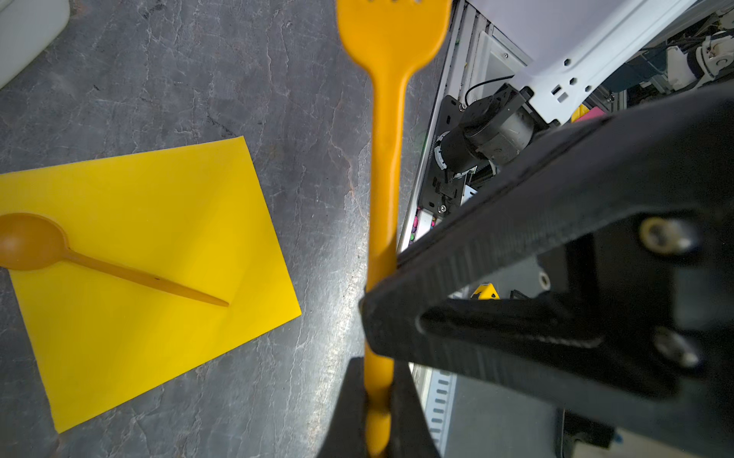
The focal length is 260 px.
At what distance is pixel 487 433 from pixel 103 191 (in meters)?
0.532

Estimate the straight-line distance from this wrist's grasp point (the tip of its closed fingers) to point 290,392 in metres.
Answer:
0.233

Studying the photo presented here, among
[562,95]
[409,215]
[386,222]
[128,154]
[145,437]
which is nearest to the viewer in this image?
[386,222]

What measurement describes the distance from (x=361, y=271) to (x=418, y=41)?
28.3 centimetres

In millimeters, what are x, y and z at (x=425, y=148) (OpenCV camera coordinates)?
(85, -114, 406)

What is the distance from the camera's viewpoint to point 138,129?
257 mm

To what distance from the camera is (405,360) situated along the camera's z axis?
0.217 ft

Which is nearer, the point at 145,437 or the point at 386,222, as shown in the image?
the point at 386,222

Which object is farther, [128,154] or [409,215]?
[409,215]

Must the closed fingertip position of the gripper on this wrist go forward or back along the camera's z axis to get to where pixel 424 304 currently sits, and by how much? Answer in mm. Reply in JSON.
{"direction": "back", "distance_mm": 32}

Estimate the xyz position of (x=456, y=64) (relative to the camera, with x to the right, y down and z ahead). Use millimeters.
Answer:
(153, -272, 466)

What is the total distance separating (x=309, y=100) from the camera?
337mm

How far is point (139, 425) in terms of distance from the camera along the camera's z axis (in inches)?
8.85

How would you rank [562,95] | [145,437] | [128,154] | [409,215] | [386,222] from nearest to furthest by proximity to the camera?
[386,222] < [145,437] < [128,154] < [562,95] < [409,215]

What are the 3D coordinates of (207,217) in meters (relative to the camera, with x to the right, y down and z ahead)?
(-0.171, -0.008, 0.268)

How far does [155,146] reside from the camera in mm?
260

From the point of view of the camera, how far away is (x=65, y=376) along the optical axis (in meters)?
0.210

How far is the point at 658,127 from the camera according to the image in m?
0.043

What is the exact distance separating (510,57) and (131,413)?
2.470 ft

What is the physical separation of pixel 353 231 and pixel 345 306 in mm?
88

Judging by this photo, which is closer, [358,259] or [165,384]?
[165,384]

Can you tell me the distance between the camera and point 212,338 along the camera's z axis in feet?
0.832

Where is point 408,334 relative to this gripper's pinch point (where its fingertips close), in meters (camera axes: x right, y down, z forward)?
(0.010, -0.026, -0.030)

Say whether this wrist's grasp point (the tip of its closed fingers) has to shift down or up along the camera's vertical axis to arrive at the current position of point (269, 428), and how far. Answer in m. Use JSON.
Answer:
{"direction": "down", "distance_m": 0.143}

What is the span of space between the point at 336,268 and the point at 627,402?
11.10 inches

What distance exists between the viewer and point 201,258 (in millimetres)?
260

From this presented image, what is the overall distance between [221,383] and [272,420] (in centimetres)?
6.3
